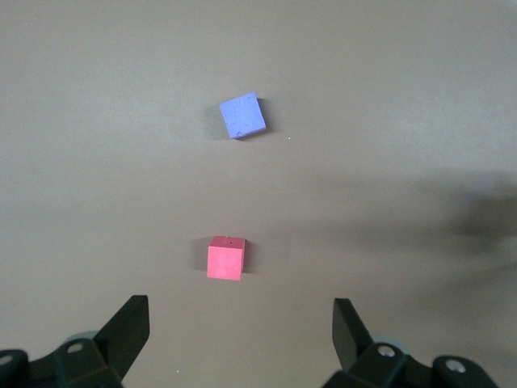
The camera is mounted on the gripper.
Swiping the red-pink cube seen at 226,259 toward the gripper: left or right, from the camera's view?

right

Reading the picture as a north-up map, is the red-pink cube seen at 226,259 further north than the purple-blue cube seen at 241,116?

no

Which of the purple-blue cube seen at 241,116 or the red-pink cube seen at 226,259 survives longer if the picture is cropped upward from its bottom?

the purple-blue cube

